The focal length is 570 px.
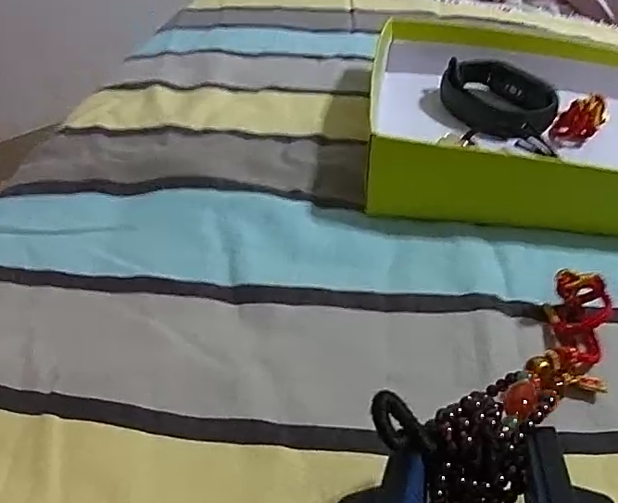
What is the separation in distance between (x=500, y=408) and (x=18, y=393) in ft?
0.470

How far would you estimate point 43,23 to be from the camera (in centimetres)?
108.9

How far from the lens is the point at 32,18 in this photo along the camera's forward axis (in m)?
1.071

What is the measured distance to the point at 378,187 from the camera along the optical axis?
210 millimetres

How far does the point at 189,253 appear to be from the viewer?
0.671 feet

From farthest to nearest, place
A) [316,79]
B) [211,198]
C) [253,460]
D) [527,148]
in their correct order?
1. [316,79]
2. [527,148]
3. [211,198]
4. [253,460]

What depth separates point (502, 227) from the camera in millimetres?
212

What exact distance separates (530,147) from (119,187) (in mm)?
188

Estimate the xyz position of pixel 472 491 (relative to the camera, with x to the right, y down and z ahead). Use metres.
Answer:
(0.031, 0.049, 0.105)

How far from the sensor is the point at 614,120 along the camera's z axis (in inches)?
11.35

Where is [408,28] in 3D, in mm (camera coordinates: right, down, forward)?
(52, -130, 312)

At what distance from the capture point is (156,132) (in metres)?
0.270

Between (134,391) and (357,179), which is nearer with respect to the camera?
(134,391)

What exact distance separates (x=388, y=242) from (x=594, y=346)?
3.23 inches

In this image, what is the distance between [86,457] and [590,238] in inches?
7.75

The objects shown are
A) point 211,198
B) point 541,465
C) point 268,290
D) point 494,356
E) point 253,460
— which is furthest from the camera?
point 211,198

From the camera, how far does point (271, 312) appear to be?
0.183 metres

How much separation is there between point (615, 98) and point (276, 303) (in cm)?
26.0

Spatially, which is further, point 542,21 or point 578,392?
point 542,21

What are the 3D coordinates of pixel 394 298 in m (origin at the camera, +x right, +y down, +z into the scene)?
(0.028, 0.015, 0.186)

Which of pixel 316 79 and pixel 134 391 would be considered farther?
pixel 316 79

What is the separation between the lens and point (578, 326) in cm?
16.4

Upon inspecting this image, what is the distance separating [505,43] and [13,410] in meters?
0.306
